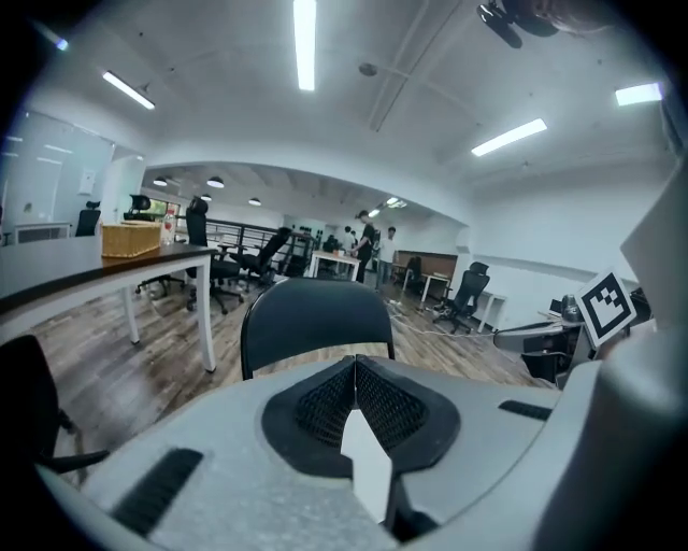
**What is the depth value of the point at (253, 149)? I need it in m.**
The depth is 2.303 metres.

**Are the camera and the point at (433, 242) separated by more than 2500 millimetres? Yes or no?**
Yes.

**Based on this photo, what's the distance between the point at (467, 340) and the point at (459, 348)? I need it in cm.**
Just about 41.1 centimetres.

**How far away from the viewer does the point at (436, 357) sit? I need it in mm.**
I'd say 1492 millimetres.

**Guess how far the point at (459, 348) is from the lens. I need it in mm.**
Its depth is about 1762 millimetres.

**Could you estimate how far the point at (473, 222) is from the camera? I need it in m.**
About 3.150 metres from the camera.

